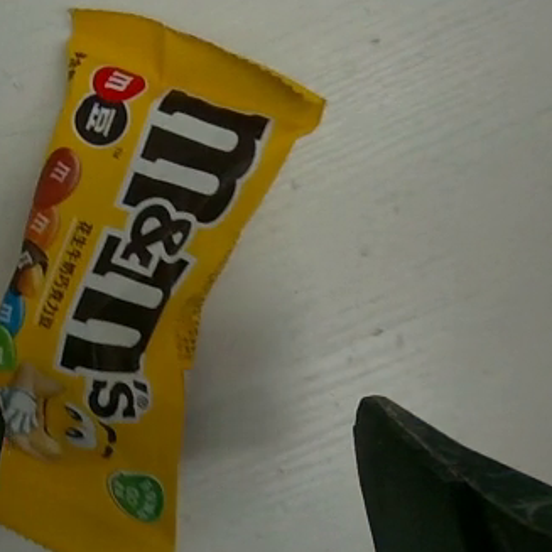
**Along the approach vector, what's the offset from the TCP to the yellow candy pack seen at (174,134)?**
49 mm

